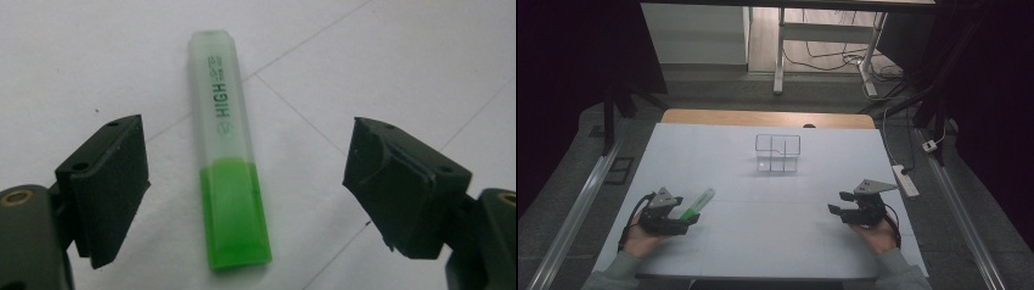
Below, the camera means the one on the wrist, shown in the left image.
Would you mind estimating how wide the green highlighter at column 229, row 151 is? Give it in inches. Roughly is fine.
1 in
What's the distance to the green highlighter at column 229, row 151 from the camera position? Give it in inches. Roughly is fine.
5 in
